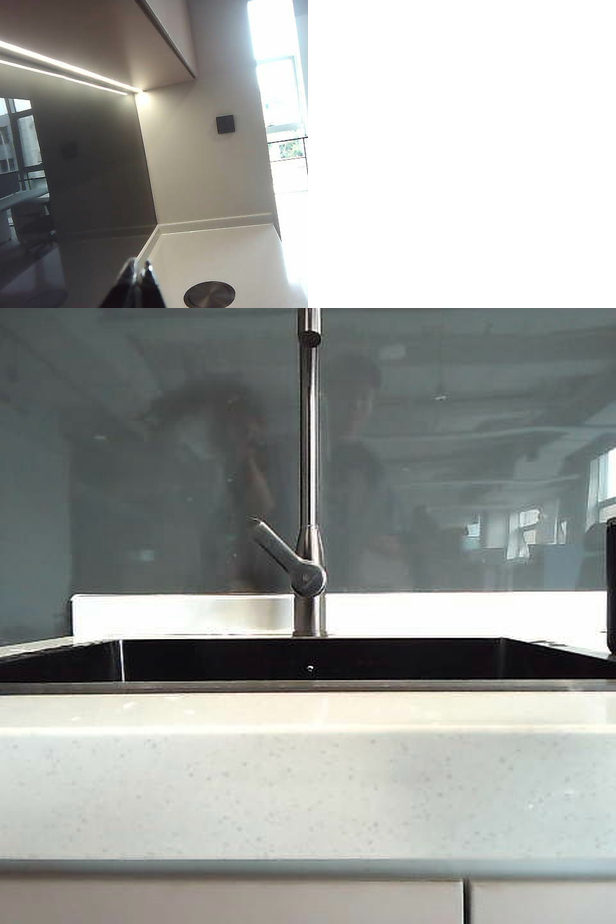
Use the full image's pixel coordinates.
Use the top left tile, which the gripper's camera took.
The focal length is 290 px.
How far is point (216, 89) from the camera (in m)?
1.433
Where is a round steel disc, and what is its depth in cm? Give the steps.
Position in the image: (209, 294)
Endpoints: (184, 294), (235, 294)
Size in pixels = 235 − 184 = 51 px
Actual size ≈ 17.1 cm
Distance from the camera = focal length × actual size / size in pixels = 290 × 17.1 / 51 = 97.2 cm
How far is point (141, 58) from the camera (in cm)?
87.9
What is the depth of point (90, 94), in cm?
104.8
